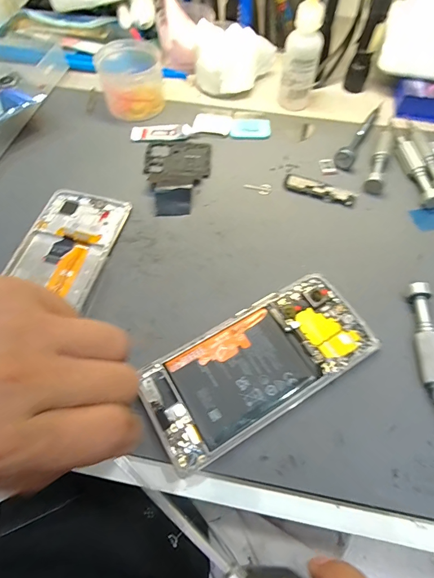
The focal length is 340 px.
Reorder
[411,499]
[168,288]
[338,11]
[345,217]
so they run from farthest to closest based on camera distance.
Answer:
[338,11], [345,217], [168,288], [411,499]

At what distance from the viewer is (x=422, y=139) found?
328 mm

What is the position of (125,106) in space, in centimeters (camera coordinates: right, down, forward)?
(-9.8, -19.5, 36.2)

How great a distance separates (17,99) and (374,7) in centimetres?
35.6

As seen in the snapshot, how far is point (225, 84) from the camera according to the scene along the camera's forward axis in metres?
0.36

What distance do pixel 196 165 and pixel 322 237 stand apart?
0.14m

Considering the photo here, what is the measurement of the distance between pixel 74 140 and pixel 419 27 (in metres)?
0.40

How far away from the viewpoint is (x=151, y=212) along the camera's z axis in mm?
299

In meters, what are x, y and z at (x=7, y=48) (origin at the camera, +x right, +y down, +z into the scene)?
(-0.262, -0.300, 0.423)

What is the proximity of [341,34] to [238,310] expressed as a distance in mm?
331

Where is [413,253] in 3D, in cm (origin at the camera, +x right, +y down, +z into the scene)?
(16.3, -2.9, 28.2)

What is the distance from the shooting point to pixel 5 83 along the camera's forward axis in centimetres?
33.5

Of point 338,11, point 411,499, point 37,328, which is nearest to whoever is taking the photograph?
point 37,328

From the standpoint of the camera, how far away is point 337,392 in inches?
8.80

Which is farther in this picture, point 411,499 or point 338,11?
point 338,11

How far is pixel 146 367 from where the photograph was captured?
231 mm

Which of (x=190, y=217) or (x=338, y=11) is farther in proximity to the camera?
(x=338, y=11)

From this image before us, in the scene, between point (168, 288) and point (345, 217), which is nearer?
point (168, 288)

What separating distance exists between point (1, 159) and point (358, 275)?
34.6 cm

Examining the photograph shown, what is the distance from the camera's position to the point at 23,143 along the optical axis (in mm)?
344

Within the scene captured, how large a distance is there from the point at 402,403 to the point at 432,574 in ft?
3.03

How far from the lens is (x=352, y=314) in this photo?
248 millimetres

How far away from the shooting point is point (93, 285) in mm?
259
